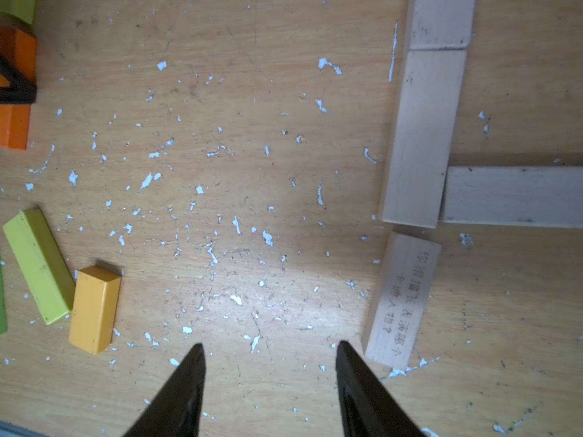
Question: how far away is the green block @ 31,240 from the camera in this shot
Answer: Approximately 204 mm

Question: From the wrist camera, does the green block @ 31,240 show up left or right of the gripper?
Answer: Left

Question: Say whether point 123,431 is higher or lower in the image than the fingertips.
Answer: Lower

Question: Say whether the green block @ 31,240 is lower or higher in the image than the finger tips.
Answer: Higher

